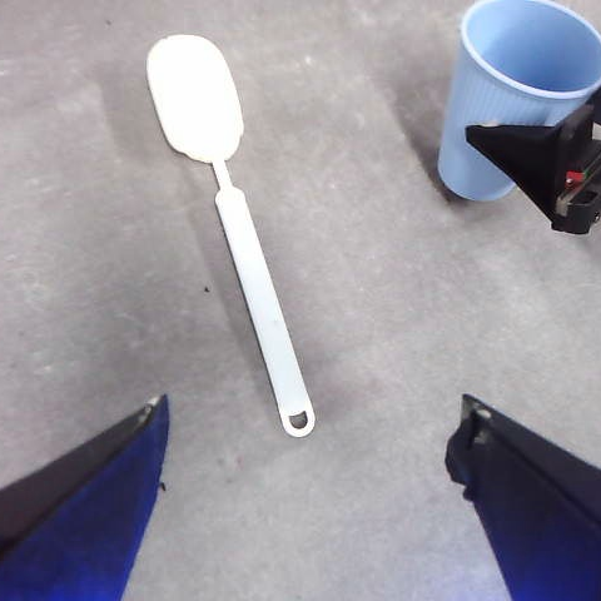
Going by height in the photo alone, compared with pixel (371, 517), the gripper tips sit higher.
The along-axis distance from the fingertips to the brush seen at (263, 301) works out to 23 centimeters.
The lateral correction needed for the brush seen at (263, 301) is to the left.
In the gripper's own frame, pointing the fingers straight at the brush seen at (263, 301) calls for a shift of 3 centimeters to the left and 5 centimeters down.
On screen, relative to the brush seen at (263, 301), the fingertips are lower.
